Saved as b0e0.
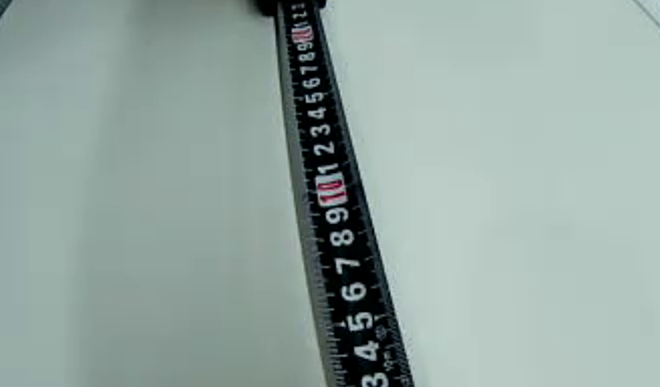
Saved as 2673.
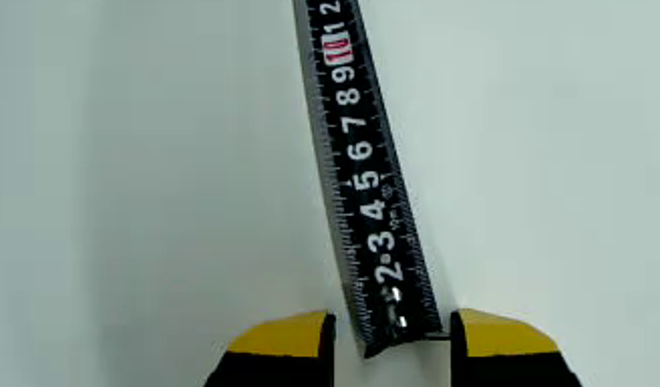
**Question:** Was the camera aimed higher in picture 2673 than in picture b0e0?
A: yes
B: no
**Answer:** B

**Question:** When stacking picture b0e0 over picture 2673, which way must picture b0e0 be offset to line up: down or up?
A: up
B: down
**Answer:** A

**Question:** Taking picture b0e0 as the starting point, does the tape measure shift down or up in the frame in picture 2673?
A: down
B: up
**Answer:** B

